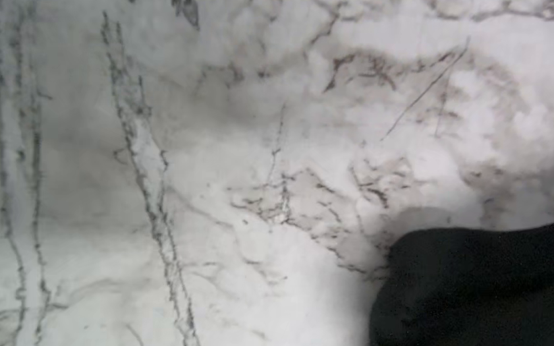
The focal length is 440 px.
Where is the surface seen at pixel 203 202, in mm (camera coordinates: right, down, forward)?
(-20, 8, 131)

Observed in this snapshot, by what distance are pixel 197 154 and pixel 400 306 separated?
0.08 metres

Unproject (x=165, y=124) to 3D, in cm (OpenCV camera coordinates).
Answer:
(-3.0, -1.2, 12.5)

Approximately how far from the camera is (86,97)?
11.9 centimetres

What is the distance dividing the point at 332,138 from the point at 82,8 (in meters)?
0.08

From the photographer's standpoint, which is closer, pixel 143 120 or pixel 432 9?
pixel 143 120

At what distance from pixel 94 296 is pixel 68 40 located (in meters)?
0.06

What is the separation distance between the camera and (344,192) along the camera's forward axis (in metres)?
0.14

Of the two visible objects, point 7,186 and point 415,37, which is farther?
point 415,37

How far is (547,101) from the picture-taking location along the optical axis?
0.536 feet

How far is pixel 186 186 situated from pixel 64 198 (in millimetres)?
30

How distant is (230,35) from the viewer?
0.418 feet

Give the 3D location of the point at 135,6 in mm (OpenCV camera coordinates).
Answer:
(-36, -41, 120)

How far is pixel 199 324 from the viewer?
0.441 feet

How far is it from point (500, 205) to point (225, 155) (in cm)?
10.7

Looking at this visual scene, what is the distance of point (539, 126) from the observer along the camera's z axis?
0.16 metres

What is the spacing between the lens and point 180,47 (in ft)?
0.41

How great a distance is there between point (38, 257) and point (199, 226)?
0.04 meters

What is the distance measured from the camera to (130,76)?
4.79 inches

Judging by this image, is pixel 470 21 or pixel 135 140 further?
pixel 470 21

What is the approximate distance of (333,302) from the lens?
14.6 cm
